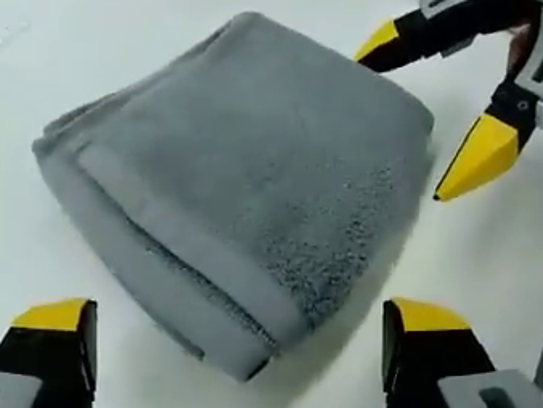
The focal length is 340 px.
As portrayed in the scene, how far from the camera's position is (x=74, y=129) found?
0.507 ft

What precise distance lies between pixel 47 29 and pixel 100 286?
0.340 m

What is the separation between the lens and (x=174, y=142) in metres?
0.156

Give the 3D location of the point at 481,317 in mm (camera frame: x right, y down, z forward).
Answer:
(112, 65, 152)

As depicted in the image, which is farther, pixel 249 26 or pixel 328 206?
pixel 249 26

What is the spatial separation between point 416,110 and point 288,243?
11.9cm

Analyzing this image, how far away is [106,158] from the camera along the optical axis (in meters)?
0.145

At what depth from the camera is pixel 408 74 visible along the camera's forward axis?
0.280 meters

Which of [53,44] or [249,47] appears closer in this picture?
[249,47]

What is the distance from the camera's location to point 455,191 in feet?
0.466

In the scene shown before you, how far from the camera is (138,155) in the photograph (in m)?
0.148

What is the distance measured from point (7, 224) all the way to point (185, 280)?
0.429 feet

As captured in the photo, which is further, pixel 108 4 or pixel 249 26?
pixel 108 4

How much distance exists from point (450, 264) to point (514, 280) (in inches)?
1.94

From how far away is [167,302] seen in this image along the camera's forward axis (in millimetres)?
120

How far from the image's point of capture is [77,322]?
0.283 ft

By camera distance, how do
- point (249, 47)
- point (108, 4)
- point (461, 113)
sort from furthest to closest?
point (108, 4), point (461, 113), point (249, 47)

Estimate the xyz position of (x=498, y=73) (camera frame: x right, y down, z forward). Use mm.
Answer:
(268, -139, 310)

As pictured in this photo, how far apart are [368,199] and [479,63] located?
29.7cm

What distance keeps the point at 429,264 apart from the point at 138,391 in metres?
0.155

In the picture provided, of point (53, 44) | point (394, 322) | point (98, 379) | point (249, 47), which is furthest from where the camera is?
point (53, 44)

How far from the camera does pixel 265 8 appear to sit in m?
0.343

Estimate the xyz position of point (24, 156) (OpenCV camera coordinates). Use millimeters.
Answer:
(-170, -26, 190)
